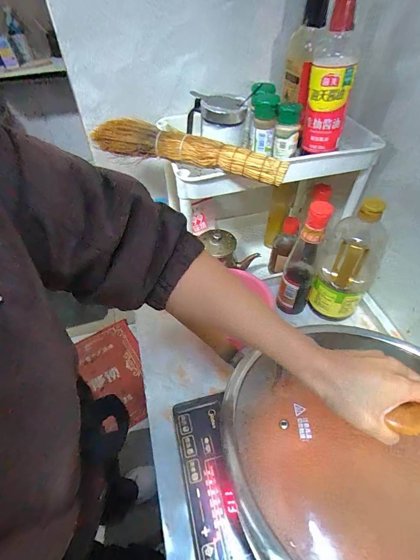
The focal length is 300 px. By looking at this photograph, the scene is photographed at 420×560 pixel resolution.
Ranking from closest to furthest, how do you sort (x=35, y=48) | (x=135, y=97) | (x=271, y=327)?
(x=271, y=327), (x=135, y=97), (x=35, y=48)

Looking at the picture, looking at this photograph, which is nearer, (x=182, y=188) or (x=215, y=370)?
(x=182, y=188)

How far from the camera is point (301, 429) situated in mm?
301

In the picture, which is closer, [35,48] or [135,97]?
[135,97]

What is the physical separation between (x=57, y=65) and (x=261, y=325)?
5.315ft

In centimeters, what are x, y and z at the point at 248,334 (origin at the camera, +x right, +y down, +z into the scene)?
(3.9, 5.4, 30.0)

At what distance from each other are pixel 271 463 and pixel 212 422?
97 mm

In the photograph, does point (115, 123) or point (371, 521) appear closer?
point (371, 521)

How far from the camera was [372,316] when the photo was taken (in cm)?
62.2

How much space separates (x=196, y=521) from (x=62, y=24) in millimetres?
712

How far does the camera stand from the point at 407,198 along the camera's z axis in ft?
1.744

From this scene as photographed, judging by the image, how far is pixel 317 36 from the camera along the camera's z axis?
0.421 meters

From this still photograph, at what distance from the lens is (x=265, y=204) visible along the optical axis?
0.695m

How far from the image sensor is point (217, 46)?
605mm

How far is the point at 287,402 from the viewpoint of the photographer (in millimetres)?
421

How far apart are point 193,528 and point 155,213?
0.390 metres

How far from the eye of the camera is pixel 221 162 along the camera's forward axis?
41.1 centimetres

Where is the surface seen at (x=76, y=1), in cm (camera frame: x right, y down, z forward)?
(-19.1, -39.8, 42.8)

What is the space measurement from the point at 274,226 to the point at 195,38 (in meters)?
0.430

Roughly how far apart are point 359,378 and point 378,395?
2.0 centimetres

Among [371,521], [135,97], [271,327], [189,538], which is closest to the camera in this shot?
[271,327]

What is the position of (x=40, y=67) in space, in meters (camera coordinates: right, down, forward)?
(-0.773, -0.970, 1.365)

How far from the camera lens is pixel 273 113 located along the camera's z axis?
469 millimetres
